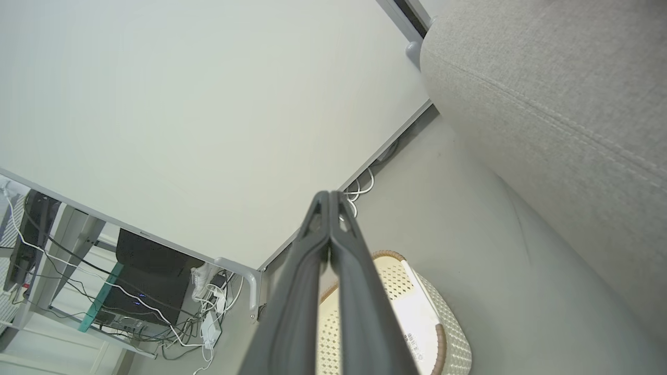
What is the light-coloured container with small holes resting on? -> It is resting on the grey floor.
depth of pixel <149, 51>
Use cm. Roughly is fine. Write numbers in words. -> Fifty-six centimetres.
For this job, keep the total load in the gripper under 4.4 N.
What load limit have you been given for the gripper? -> The load in the gripper must stay under 4.4 N.
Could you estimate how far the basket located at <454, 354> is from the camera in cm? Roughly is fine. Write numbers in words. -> Thirty-five centimetres.
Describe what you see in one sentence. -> A tilted view past my gripper shows a grey floor with a cream perforated basket, a large white panel, a grey fabric-covered piece and a tangle of cables.
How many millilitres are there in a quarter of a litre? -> 250 millilitres
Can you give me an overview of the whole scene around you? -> The view is tilted, with a large white panel across the upper left and a grey fabric-covered surface on the right. A cream basket with small holes sits on the grey floor near my gripper. At the lower left, many black and white cables hang and tangle around dark equipment and a teal strip.
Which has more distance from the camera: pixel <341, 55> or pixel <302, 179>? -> Pixel <302, 179>.
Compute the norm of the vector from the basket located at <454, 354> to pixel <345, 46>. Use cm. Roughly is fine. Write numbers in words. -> Sixty-six centimetres.
